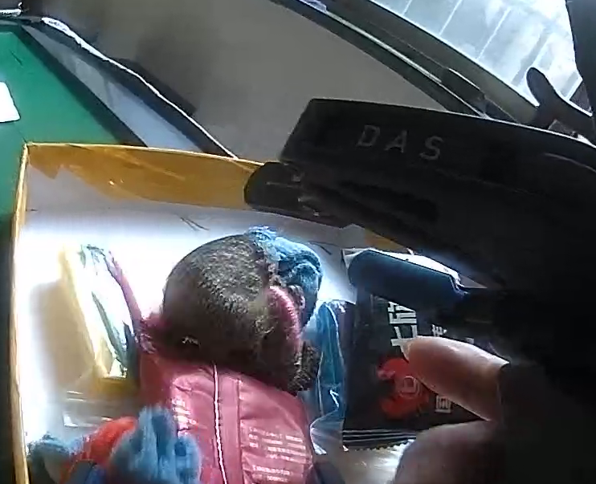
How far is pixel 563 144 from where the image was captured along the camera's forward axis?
0.083 m

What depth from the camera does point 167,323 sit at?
198 millimetres

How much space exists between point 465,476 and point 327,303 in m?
0.166

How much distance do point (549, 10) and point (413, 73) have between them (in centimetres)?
40.1

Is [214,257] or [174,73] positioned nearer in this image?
[214,257]

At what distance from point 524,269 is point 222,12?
127.7cm

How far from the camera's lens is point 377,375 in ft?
0.706

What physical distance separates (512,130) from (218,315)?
13.8cm

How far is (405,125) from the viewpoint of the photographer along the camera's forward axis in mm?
106

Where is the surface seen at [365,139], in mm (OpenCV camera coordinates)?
(16, -23, 110)

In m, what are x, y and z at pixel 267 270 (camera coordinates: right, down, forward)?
(-0.013, 0.013, 0.220)

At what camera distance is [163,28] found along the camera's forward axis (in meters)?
1.340

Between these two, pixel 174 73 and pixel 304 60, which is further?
pixel 174 73

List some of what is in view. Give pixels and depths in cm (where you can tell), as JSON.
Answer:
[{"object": "yellow packet", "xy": [91, 314], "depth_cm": 19.6}, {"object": "black packet", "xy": [395, 362], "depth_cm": 21.6}, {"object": "yellow-rimmed box", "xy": [18, 314]}]

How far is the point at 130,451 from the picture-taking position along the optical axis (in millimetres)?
113

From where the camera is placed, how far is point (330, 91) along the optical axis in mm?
1043

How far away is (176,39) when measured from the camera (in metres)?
1.312

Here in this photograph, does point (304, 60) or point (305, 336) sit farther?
point (304, 60)
